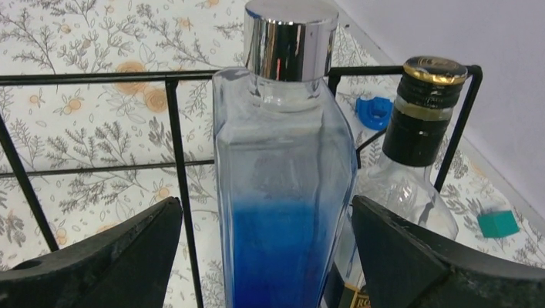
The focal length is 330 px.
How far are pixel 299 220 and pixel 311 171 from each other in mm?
28

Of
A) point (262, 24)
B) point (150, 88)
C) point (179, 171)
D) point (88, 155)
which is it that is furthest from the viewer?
point (150, 88)

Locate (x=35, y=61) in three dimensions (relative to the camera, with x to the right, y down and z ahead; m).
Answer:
(-0.263, -0.102, 0.365)

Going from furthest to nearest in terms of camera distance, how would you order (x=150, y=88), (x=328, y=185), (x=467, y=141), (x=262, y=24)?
(x=467, y=141)
(x=150, y=88)
(x=328, y=185)
(x=262, y=24)

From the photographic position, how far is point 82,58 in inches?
14.65

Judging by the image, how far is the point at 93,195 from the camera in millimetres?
341

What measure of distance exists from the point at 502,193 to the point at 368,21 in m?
0.27

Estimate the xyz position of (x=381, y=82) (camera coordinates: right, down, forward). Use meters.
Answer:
(0.134, -0.088, 0.415)

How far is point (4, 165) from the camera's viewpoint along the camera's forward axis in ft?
1.10

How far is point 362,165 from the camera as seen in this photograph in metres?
0.39

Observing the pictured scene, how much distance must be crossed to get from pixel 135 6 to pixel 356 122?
297mm

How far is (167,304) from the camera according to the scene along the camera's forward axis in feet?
1.07

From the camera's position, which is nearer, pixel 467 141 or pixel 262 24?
pixel 262 24

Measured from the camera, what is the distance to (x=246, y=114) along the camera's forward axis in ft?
0.42

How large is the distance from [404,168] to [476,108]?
256 millimetres

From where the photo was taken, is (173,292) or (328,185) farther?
(173,292)

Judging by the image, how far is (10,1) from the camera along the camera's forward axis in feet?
1.24

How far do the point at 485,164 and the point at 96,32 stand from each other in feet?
1.60

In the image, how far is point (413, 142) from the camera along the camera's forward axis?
174 mm

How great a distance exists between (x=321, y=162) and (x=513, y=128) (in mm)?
323

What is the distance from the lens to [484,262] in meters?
0.07

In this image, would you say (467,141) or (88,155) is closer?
(88,155)

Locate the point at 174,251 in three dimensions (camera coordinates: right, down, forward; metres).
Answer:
(-0.042, 0.041, 0.140)
